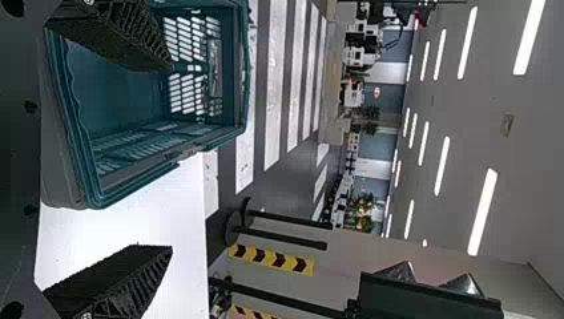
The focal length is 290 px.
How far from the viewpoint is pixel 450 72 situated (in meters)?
6.274

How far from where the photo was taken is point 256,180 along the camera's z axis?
315.7 cm

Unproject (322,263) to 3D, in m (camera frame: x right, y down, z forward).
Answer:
(0.361, 0.946, 2.572)

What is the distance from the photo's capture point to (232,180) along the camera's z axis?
8.422 feet

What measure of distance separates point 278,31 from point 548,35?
2733 millimetres

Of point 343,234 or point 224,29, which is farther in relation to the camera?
point 343,234

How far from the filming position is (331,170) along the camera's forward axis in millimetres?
10196

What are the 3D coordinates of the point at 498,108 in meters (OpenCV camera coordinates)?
(2.816, -0.652, 3.727)

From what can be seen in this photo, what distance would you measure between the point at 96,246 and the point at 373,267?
2.531 meters

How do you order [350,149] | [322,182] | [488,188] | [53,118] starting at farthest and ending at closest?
[350,149]
[322,182]
[488,188]
[53,118]

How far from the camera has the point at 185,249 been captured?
632 millimetres

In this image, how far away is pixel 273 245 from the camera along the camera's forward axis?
2.753 m

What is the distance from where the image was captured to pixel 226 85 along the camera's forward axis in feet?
1.483

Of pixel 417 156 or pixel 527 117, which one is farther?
pixel 417 156

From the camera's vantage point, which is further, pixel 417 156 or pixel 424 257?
pixel 417 156

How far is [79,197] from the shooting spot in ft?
0.699

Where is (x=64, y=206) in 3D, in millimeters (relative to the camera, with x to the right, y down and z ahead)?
(-165, 37, 217)

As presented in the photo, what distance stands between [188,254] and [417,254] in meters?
2.700

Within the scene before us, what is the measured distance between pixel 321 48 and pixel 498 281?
4.622 meters

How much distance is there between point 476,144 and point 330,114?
3.364m

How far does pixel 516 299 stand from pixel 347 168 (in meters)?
12.197

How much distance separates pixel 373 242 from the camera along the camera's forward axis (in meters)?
2.944

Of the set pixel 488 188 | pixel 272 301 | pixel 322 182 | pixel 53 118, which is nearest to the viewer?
pixel 53 118
